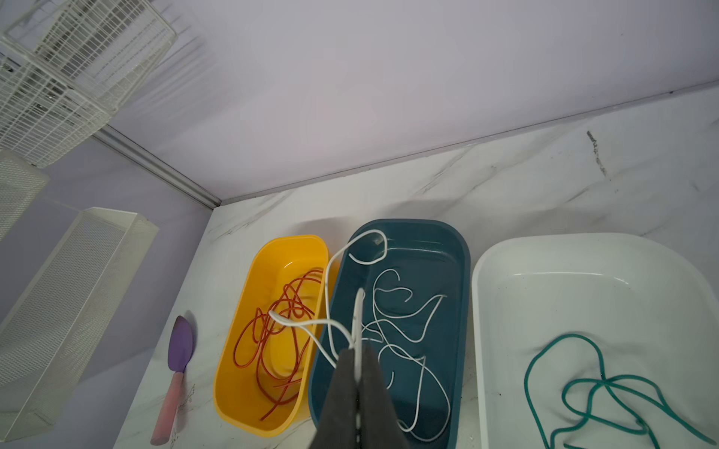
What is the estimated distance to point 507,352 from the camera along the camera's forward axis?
27.2cm

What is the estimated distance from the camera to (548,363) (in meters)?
0.253

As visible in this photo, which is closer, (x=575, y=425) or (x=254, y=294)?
(x=575, y=425)

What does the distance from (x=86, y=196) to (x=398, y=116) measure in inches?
25.89

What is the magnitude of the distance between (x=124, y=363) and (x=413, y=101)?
78.5cm

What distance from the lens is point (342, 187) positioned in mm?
518

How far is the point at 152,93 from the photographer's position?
0.463 m

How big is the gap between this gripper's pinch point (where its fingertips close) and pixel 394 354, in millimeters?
263

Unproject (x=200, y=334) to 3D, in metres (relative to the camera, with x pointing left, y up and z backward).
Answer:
(0.316, -0.225, -0.516)

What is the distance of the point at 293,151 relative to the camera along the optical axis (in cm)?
54.1

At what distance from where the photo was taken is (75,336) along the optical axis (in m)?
0.389

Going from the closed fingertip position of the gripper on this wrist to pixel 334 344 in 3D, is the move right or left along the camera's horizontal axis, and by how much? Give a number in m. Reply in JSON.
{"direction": "left", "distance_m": 0.026}

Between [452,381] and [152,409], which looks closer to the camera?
[452,381]

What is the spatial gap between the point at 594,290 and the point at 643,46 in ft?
0.916

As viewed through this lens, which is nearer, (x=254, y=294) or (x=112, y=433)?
(x=254, y=294)

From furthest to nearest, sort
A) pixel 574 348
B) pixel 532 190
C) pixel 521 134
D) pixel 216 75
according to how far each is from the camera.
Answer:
pixel 216 75 → pixel 521 134 → pixel 532 190 → pixel 574 348

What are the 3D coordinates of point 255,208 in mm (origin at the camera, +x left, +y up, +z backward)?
(248, 20, -630)

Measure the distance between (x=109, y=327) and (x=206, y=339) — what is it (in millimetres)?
236

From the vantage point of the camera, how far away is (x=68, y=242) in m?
0.481

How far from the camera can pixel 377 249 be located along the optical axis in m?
0.391

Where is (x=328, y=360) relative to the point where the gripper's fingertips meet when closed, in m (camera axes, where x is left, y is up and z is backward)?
(0.033, -0.117, -0.220)

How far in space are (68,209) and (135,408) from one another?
39.4cm

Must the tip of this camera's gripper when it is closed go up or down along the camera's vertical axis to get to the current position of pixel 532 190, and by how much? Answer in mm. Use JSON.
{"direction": "up", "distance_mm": 84}

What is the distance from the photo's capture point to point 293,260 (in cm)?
47.4

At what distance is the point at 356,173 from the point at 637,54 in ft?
1.354

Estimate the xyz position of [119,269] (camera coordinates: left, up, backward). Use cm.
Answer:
(42.0, -8.8, -44.9)

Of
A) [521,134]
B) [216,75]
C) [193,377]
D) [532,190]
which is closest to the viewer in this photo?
[532,190]
